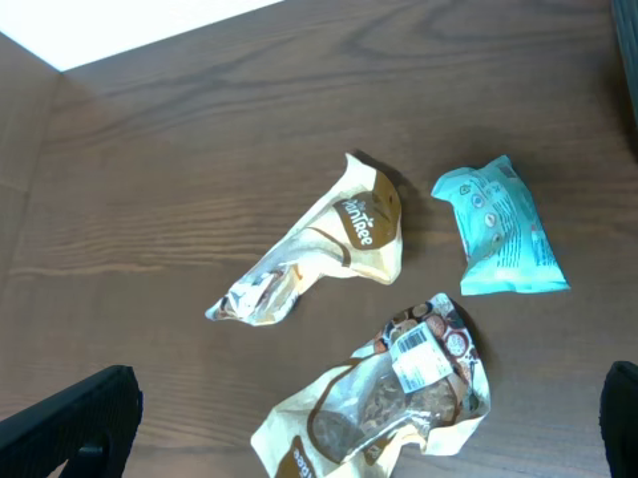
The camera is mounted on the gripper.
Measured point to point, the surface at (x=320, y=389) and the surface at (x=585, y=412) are 21.2 cm apart.
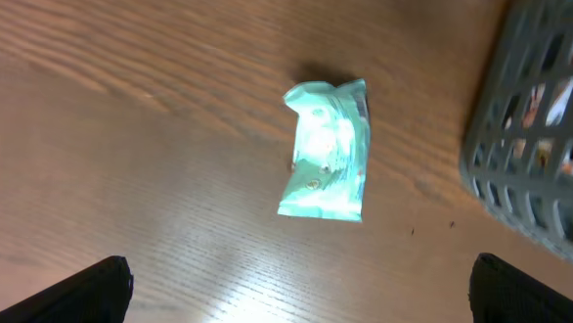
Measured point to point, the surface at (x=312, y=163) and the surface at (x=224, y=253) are 12.3 cm apart.
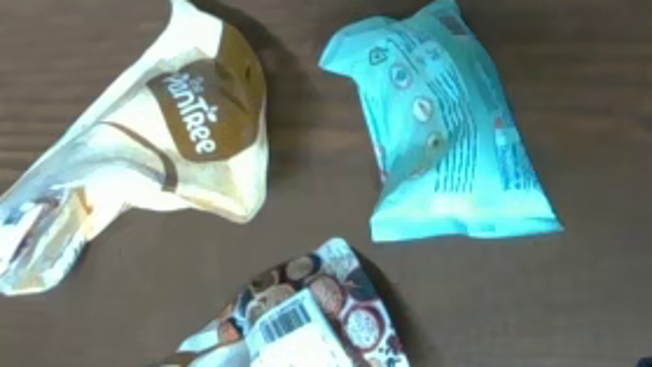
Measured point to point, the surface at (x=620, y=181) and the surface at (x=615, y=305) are 5.5 cm apart.
